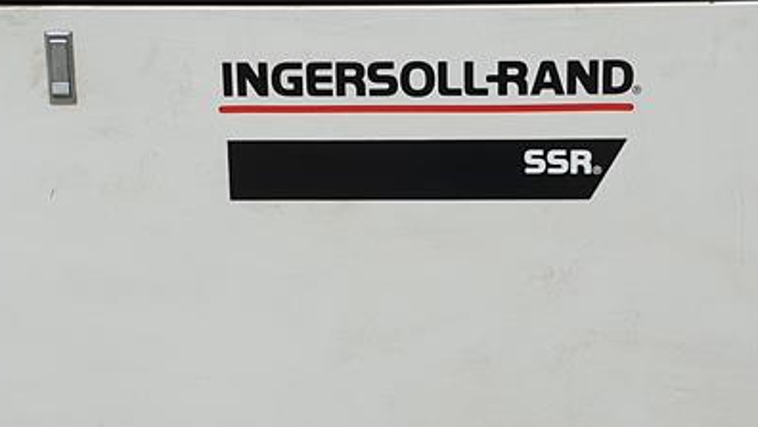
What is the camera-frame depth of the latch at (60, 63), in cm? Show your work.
Edges: (57, 31), (63, 104)
Physical size across the view: about 8.1 cm
Apparent size = sqrt((63 - 57)^2 + (104 - 31)^2) = 73 px
Focal length: about 1150 px
Depth = focal length * physical size / apparent size = 1150 * 8.1 / 73 = 127.6 cm
